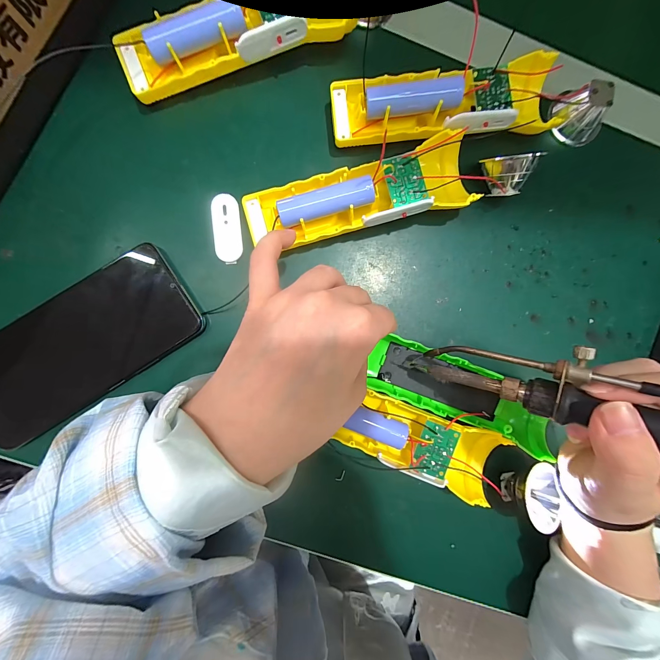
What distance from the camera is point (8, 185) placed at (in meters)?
0.204

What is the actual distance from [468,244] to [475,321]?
0.061 meters

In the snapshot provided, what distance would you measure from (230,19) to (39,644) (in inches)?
13.59

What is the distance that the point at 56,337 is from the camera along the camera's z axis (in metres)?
0.299

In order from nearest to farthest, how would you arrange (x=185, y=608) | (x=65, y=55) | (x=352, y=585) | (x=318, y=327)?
(x=318, y=327) < (x=185, y=608) < (x=65, y=55) < (x=352, y=585)

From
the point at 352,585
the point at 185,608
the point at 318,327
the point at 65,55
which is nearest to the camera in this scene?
the point at 318,327

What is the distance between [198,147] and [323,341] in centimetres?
19.2

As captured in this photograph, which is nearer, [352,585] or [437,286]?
[437,286]

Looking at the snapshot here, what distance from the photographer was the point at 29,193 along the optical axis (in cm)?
20.7

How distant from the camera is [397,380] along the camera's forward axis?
21.8cm

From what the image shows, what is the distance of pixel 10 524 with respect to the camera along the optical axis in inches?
5.31

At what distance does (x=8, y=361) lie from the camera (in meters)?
0.256

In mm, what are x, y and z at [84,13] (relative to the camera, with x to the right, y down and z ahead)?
(-176, -227, 206)

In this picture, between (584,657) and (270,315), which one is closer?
(270,315)

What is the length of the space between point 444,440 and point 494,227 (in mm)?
170

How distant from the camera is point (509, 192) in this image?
21.2 cm

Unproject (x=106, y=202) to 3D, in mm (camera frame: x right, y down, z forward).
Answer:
(-164, -93, 211)

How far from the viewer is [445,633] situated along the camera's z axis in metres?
1.003

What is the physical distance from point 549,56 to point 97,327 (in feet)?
1.631

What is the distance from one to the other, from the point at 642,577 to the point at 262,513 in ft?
0.770

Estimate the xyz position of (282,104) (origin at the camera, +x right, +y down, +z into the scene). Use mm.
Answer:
(-36, -171, 218)

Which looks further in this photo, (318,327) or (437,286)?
(437,286)

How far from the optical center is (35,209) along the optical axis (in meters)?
0.206
